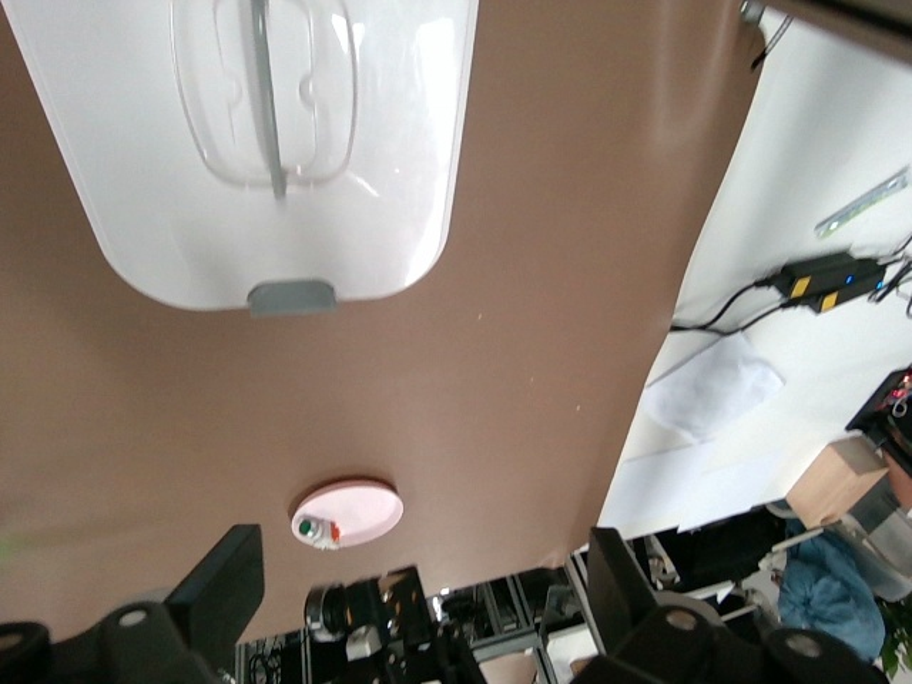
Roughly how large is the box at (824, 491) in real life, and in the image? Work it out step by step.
True span ≈ 24.8 cm
Edges: (800, 516), (870, 446)
Apparent span = sqrt((870 - 800)^2 + (516 - 446)^2) = 99 px
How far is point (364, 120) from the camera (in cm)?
34.0
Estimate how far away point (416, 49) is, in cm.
31.9
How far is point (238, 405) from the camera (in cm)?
69.3
